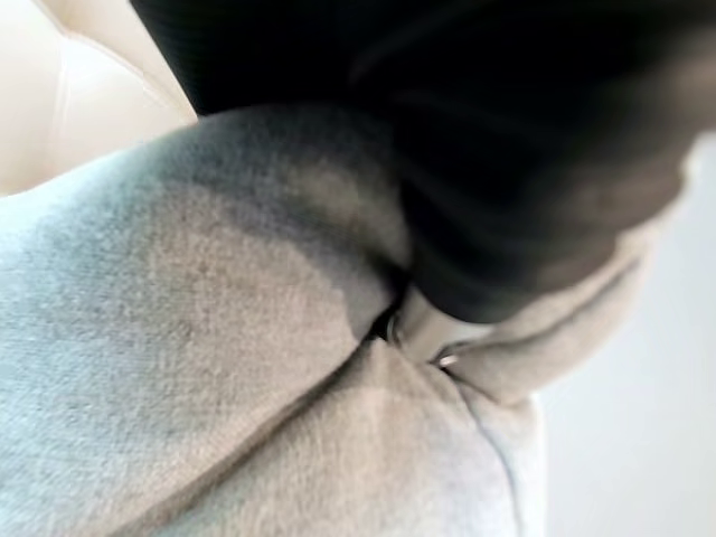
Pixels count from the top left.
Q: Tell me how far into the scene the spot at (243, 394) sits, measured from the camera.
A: 66 millimeters
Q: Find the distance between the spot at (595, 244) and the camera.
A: 64 millimeters
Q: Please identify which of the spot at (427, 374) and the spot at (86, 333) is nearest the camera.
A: The spot at (86, 333)
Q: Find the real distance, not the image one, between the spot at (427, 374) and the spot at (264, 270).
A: 53 millimeters
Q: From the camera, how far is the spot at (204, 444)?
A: 65 millimeters
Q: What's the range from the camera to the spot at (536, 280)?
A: 68 millimeters
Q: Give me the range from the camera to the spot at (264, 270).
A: 65 millimeters
